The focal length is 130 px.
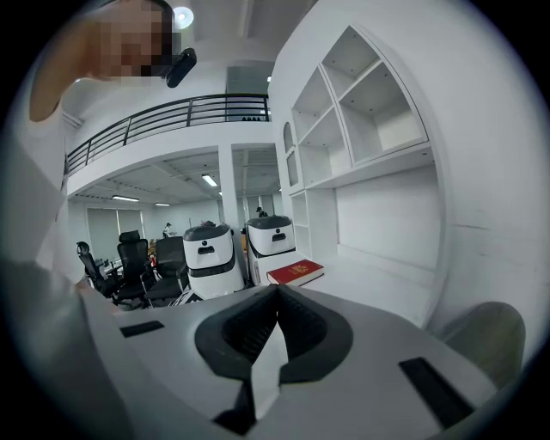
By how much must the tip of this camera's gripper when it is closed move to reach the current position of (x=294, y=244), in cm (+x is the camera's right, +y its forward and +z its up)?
(20.4, 142.3, -23.6)

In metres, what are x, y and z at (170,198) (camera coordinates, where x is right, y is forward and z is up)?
(-4.523, 4.529, 0.941)

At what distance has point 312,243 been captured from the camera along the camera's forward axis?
0.86m

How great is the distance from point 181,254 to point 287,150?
174.2 cm

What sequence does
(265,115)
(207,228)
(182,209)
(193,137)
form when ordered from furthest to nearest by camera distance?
1. (182,209)
2. (265,115)
3. (193,137)
4. (207,228)

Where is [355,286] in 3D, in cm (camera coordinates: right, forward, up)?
(35.3, 50.3, -30.2)

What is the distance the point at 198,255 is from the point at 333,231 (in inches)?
49.73

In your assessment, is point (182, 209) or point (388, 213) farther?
point (182, 209)

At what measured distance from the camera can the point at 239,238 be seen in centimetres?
201.2

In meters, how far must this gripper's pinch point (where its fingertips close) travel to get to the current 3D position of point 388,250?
0.73

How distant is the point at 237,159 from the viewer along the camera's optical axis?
2842 mm

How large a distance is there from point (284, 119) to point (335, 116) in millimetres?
1389

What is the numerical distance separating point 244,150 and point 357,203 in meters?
2.41

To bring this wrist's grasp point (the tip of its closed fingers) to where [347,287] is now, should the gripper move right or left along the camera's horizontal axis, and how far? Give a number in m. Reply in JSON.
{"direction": "right", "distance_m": 0.326}

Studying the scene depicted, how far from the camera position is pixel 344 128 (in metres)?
0.43

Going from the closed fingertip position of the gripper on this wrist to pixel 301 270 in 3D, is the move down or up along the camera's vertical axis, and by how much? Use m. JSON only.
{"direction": "down", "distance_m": 0.218}

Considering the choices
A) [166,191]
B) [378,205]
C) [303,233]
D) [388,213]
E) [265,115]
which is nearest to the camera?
[388,213]

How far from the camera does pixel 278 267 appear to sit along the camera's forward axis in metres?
0.86

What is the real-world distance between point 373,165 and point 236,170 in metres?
3.54

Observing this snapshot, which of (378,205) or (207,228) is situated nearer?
(378,205)

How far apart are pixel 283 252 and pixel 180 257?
1343 millimetres

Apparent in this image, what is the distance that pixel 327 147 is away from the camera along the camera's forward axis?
2.859 ft

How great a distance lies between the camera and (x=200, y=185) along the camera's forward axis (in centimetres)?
404.4

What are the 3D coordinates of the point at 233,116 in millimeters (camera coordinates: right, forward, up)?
(-890, 2114, 2080)

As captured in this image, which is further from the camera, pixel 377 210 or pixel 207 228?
pixel 207 228

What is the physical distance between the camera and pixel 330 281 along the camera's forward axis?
0.59 metres

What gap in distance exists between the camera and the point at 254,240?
4.764ft
